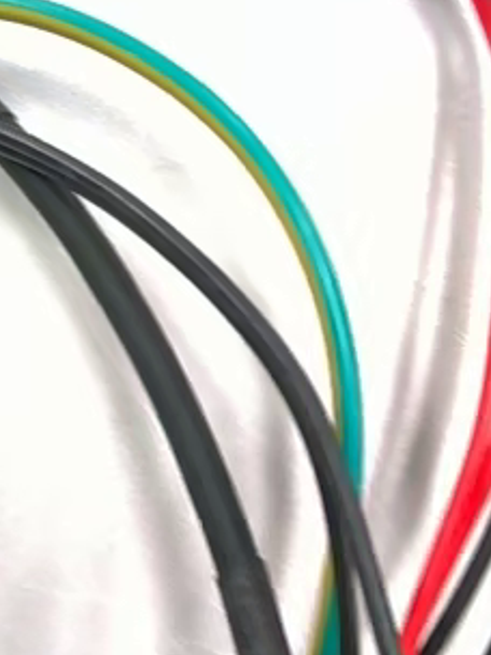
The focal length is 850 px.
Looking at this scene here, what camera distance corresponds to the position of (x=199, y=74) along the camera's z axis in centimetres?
12.3

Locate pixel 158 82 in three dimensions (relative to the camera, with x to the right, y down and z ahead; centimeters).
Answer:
(-1.1, -3.2, 11.6)

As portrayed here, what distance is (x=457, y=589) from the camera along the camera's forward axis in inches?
4.50

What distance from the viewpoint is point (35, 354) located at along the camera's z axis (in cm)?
12.2

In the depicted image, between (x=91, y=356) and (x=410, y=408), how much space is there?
0.151 ft

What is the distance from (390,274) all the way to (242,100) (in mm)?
32

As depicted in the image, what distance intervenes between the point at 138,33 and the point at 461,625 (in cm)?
9.6

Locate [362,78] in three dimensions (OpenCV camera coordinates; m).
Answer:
(0.017, -0.035, 0.122)

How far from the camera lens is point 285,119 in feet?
0.401

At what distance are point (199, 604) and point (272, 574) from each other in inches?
0.45

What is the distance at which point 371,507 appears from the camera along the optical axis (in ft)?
0.393

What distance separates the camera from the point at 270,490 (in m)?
0.120

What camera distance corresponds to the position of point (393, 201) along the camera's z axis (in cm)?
12.1

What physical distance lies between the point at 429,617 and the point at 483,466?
0.073 ft

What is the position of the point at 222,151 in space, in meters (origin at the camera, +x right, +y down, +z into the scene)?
(-0.003, -0.024, 0.122)

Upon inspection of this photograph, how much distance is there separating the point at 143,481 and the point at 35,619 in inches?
1.02

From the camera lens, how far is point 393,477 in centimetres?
12.0

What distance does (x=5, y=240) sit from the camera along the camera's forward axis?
0.123m
